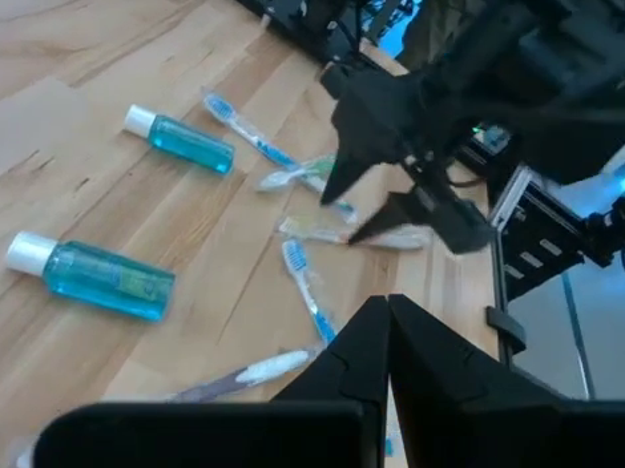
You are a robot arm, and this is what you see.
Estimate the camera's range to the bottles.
261 millimetres.
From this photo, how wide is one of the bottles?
33 millimetres.
